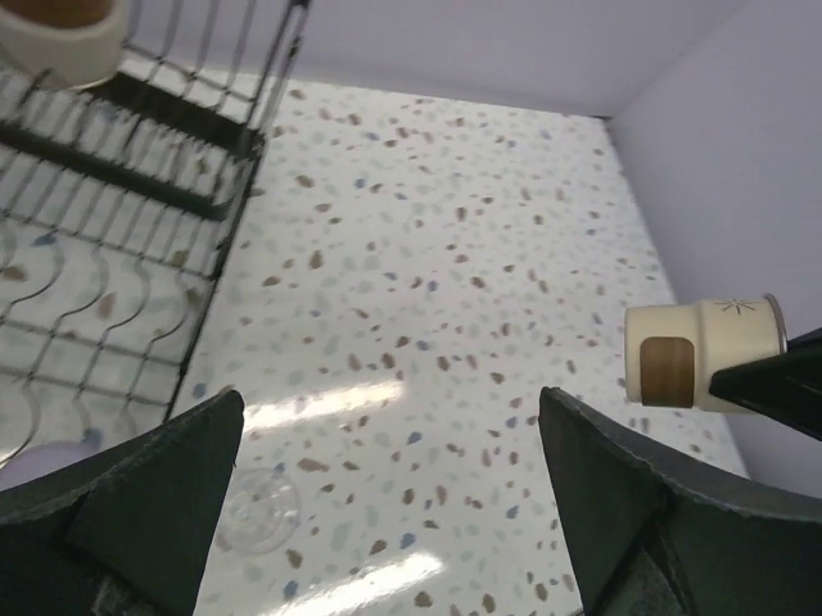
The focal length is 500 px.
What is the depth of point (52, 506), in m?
0.073
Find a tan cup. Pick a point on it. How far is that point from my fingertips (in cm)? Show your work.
Where the fingertips would meet: at (391, 394), depth ~ 14.8 cm
Tan cup: at (677, 345), depth ~ 29.7 cm
Forward = object depth - fingertip depth = 29.7 - 14.8 = 14.9 cm
Right of the fingertips ~ 16.2 cm
Down from the fingertips ~ -0.4 cm
Distance = sqrt(forward**2 + right**2 + down**2) = sqrt(14.9**2 + 16.2**2 + (-0.4)**2) = 22.0 cm
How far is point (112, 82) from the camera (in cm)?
46.6
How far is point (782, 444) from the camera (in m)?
0.774
